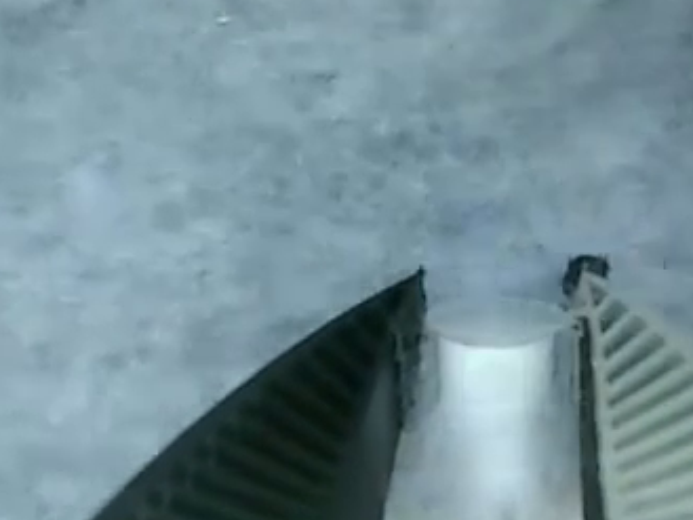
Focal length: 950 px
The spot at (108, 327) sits 13.6 cm from the camera.
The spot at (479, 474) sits 12.2 cm from the camera.
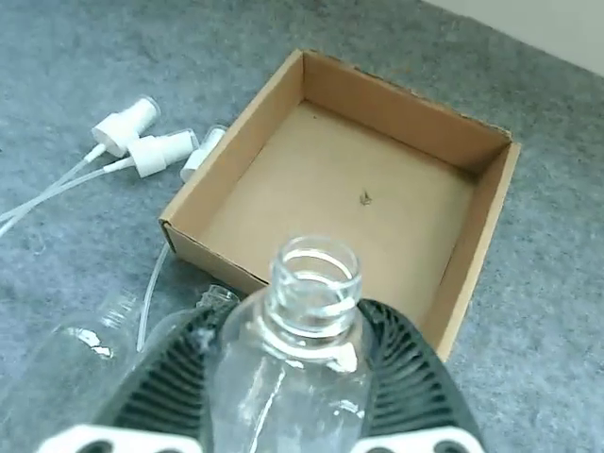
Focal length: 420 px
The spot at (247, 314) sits 10.7 cm from the camera.
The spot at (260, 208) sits 26.4 cm from the camera.
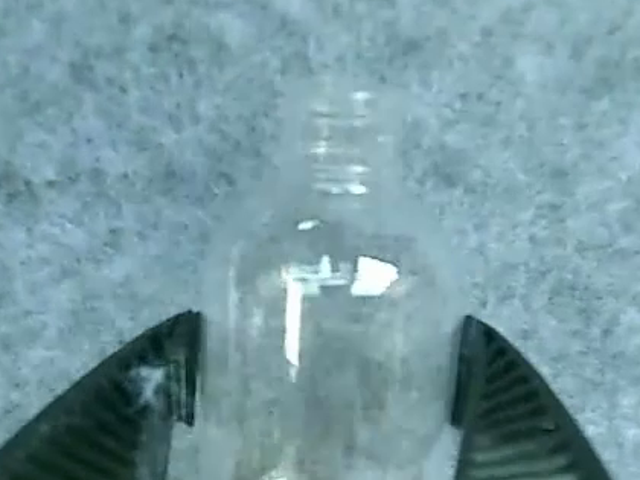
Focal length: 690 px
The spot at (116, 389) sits 10.0 cm from the camera.
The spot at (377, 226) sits 12.4 cm from the camera.
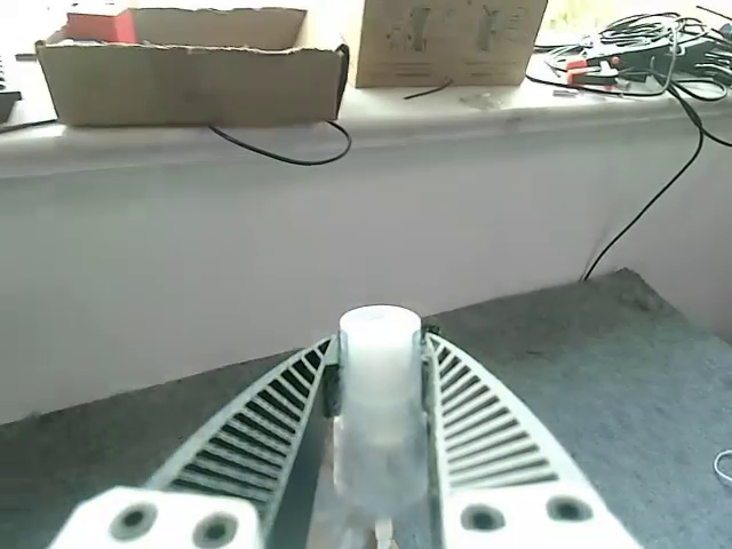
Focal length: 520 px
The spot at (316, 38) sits 39.5 cm from the camera.
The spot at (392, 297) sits 57.9 cm from the camera.
